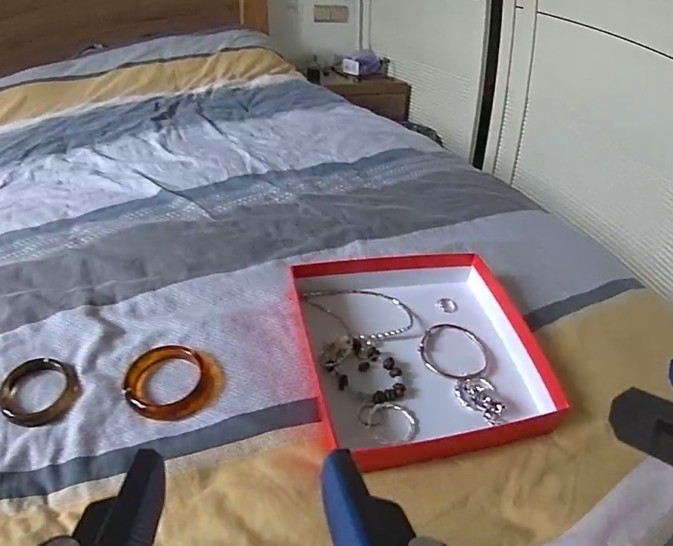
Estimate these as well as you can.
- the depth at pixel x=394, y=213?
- 0.629 m
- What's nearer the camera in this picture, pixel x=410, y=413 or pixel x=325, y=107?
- pixel x=410, y=413
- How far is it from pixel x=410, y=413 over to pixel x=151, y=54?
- 1.454 m
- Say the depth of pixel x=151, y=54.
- 1.347 m
